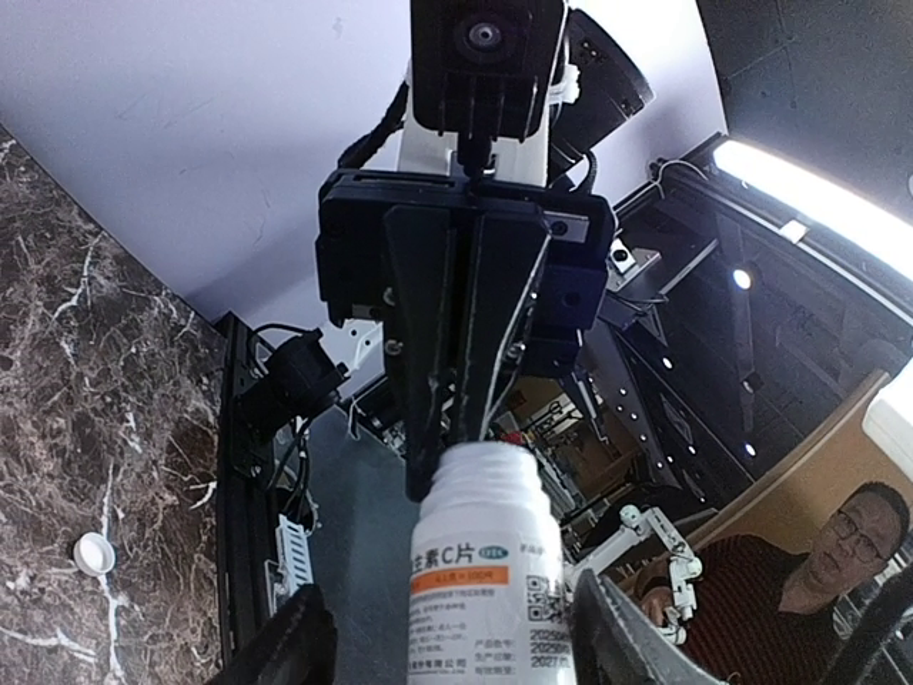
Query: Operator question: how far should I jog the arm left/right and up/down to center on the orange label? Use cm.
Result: 0.4 cm to the right / 1.5 cm up
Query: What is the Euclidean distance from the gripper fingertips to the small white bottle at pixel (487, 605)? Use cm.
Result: 1.7 cm
